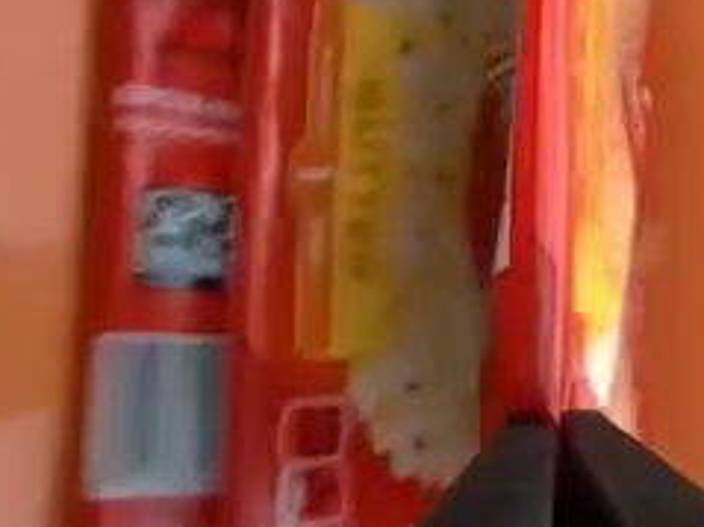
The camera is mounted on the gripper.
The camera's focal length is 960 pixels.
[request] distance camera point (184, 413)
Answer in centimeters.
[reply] 17.4 cm
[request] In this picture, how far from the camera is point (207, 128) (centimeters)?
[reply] 17.4 cm
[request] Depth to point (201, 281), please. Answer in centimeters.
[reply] 17.4 cm
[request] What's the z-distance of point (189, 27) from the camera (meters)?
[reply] 0.172 m
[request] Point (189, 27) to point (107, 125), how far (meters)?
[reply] 0.022 m
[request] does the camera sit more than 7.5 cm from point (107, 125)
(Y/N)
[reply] Y
